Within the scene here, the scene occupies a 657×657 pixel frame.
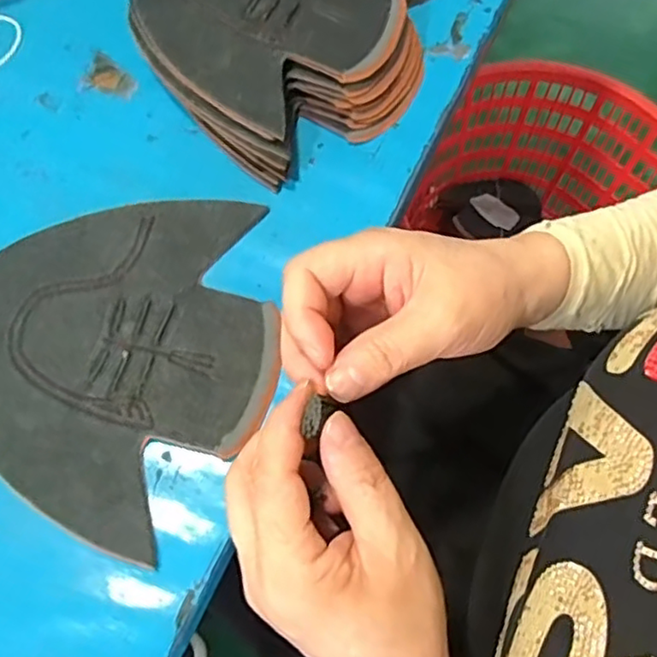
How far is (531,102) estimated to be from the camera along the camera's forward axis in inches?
43.48

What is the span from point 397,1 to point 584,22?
4.363 feet

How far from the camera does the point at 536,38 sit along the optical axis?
153.1cm

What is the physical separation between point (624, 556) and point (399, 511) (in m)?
0.078

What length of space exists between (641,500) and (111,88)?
39.3cm

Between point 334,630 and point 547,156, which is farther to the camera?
point 547,156

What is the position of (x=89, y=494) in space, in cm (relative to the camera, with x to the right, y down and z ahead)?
(-11.8, 8.2, 32.4)

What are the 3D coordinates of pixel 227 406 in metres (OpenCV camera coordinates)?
(-0.053, 0.041, 0.340)

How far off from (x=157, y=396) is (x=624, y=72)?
1.593 m

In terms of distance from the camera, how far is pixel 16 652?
12.13 inches

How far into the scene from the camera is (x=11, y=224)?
38.4 cm

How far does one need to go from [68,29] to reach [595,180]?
40.70 inches

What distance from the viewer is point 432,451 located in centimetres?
46.4

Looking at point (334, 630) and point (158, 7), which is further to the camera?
point (158, 7)

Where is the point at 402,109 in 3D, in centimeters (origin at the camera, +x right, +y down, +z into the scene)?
(4.9, -14.5, 41.8)

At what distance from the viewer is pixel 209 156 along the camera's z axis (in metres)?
0.404

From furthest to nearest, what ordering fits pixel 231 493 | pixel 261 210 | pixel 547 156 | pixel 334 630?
pixel 547 156, pixel 261 210, pixel 231 493, pixel 334 630

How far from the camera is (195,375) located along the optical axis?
0.347 metres

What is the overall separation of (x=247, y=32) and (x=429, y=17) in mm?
141

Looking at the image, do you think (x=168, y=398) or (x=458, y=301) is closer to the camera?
(x=458, y=301)

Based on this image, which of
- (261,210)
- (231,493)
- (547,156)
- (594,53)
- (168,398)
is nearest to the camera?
(231,493)

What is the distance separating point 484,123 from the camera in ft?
3.784

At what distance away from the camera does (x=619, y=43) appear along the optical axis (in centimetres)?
151.4
